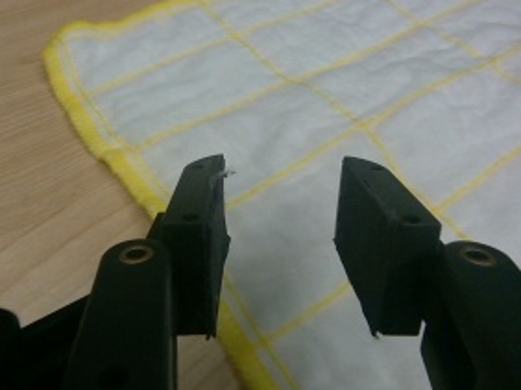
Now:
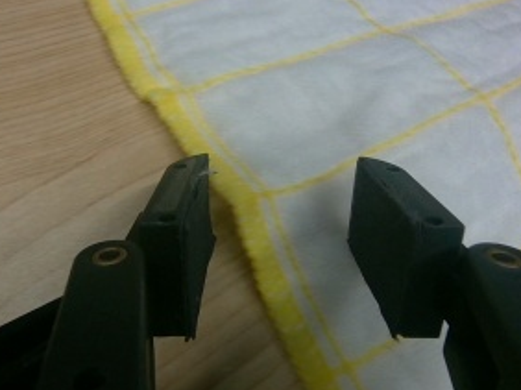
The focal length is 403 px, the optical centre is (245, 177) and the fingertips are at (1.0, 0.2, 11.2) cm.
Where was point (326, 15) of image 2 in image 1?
[242, 75]
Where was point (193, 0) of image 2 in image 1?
[135, 76]
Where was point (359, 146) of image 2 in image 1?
[267, 174]
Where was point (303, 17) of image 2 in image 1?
[224, 78]
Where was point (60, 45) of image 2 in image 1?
[31, 124]
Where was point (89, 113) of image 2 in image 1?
[58, 175]
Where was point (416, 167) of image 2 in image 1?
[313, 184]
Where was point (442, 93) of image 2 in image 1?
[331, 125]
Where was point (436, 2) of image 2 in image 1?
[331, 53]
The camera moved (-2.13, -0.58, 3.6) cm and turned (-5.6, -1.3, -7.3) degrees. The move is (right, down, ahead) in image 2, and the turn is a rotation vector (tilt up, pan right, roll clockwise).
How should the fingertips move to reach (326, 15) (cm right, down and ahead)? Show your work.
Same point in image 1: (242, 75)
Lens distortion: small
Corrected for the turn = (242, 75) rotated by (5.6, 1.3, 7.3) degrees = (267, 33)
Parallax in x = 267 − 326 = -59 px
Pixels from centre = 267 − 245 = 22 px
Depth = (focal length × move right − pixels from centre × move ahead) / parallax = (403 × (-2.13) − 22 × 3.6) / (-59) = (-858.39 − 79.2) / (-59) = -937.59 / (-59) = 15.9 cm
Right of the camera = (x − centre x) × depth / focal length = (326 − 245) × 15.9 / 403 = 3.2 cm
Down from the camera = (y − centre y) × depth / focal length = (15 − 177) × 15.9 / 403 = -6.4 cm
Offset = (right, down, depth) − fingertips = (3.2, -6.4, 15.9) − (1.0, 0.2, 11.2) = (2.2, -6.6, 4.7) cm
Would the fingertips close on that exact spot? no
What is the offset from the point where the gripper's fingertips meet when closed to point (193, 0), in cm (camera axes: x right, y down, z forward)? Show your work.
Same point in image 1: (135, 76)
Lens distortion: small
Corrected for the turn = (135, 76) rotated by (5.6, 1.3, 7.3) degrees = (158, 21)
Parallax in x = 158 − 193 = -35 px
Pixels from centre = 158 − 245 = -87 px
Depth = (focal length × move right − pixels from centre × move ahead) / parallax = (403 × (-2.13) − (-87) × 3.6) / (-35) = (-858.39 − (-313.2)) / (-35) = -545.19 / (-35) = 15.6 cm
Right of the camera = (x − centre x) × depth / focal length = (193 − 245) × 15.6 / 403 = -2.0 cm
Down from the camera = (y − centre y) × depth / focal length = (0 − 177) × 15.6 / 403 = -6.9 cm
Offset = (right, down, depth) − fingertips = (-2.0, -6.9, 15.6) − (1.0, 0.2, 11.2) = (-3.0, -7.1, 4.4) cm
Would the fingertips close on that exact spot? no
